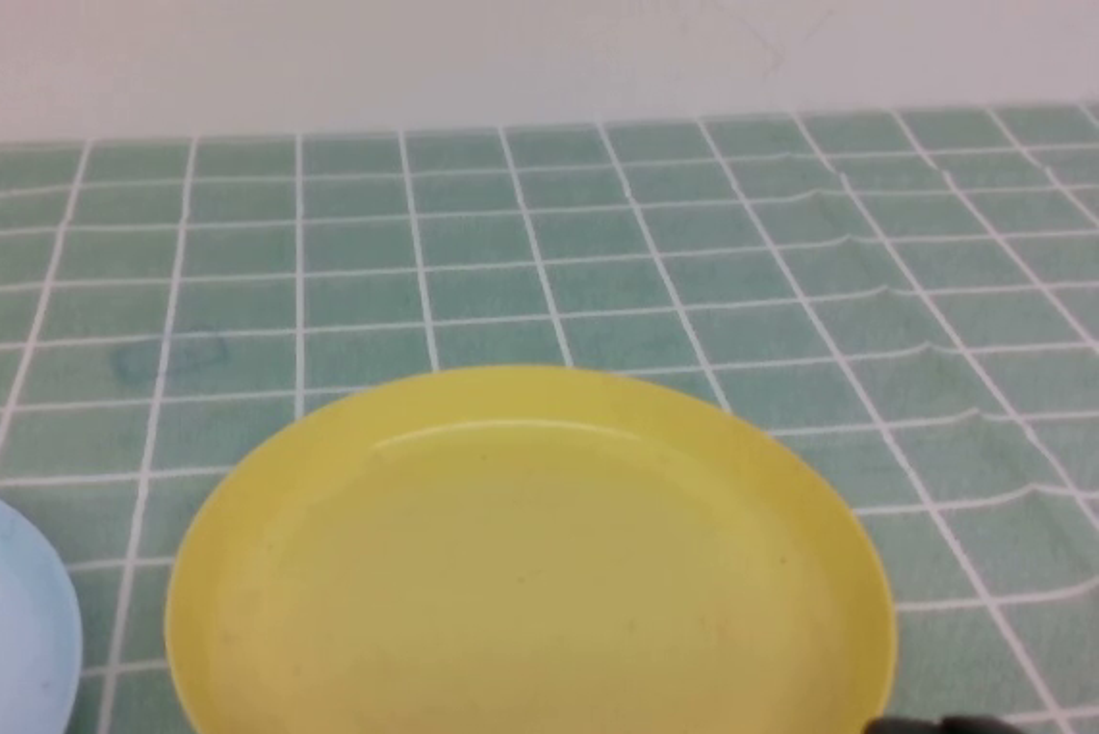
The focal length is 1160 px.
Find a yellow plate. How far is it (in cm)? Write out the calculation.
Pixel: (524, 617)
Edge pixels: (166, 633), (895, 633)
Span in the image = 895 - 166 = 729 px
Physical span ≈ 18.6 cm
Depth = focal length · physical span / span in the image = 1160 · 18.6 / 729 = 29.6 cm
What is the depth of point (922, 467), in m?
0.37
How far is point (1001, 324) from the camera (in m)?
0.43
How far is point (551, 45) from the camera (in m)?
0.51
